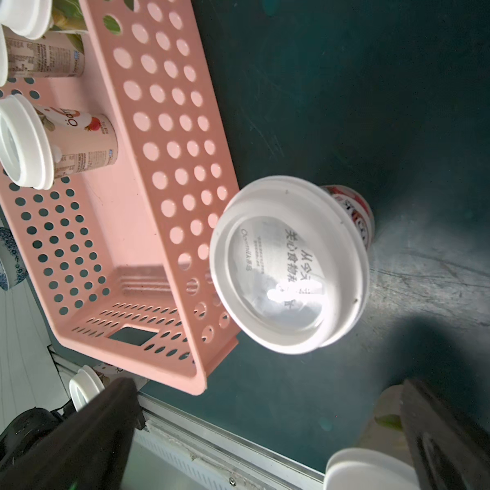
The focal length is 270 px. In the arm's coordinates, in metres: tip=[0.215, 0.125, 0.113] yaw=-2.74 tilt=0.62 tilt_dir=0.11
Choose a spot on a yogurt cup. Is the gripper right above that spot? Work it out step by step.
Yogurt cup: pixel (52, 143)
Where the gripper would land: (296, 357)
Gap right in the picture ≈ -0.240 m
Gap up in the picture ≈ 0.079 m
Picture right, in the arm's axes = (cos(yaw), sin(yaw)) = (cos(-2.74), sin(-2.74)) = (-0.920, -0.391)
Picture up, in the arm's axes = (-sin(yaw), cos(yaw)) = (0.391, -0.920)
Move = gap right * picture right + gap up * picture up = -0.240 * (-0.920, -0.391) + 0.079 * (0.391, -0.920) = (0.252, 0.021) m
New position = tip + move = (0.215, 0.125) + (0.252, 0.021) = (0.467, 0.146) m
Distance to move = sqrt(0.252^2 + 0.021^2) = 0.253 m
Lined up (within 0.02 m)? 0.253 >= 0.02, so no
